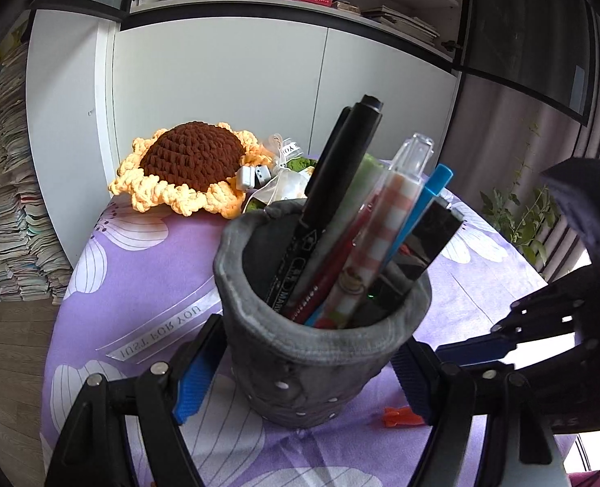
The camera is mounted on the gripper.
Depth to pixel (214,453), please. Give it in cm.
9.1
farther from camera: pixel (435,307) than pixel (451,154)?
no
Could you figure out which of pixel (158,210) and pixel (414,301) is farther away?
pixel (158,210)
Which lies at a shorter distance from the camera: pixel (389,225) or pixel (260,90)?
pixel (389,225)
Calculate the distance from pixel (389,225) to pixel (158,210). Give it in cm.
28.3
